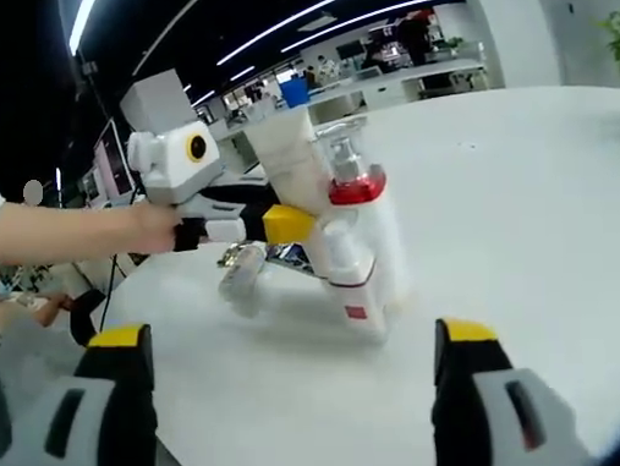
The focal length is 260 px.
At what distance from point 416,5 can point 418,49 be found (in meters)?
2.44

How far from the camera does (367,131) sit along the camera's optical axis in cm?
74.8

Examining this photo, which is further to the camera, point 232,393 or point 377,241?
point 232,393

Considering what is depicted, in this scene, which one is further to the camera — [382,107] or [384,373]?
[382,107]

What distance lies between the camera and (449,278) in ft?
0.73

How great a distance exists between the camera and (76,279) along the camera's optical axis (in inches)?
49.41

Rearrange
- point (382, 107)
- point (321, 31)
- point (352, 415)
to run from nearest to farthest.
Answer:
point (352, 415), point (382, 107), point (321, 31)

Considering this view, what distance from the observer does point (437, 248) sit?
0.850 feet

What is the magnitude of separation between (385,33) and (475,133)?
4672 millimetres

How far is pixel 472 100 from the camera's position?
650 millimetres

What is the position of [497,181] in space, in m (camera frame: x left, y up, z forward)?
(-0.274, 0.067, 0.296)

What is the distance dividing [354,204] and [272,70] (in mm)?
5839

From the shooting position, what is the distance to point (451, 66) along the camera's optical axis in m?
1.84

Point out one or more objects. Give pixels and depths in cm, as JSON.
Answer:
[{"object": "red label", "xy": [356, 312], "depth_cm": 17.6}, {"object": "pump bottle", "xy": [362, 218], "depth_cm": 15.5}, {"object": "tube", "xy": [292, 169], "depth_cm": 18.7}]

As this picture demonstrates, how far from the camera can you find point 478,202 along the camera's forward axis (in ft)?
0.93

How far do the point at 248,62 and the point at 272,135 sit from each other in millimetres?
5896

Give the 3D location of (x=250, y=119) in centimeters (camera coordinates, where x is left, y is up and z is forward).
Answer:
(76.2, 146.0, 301.3)

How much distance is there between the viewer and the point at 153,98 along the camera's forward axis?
3.53 m
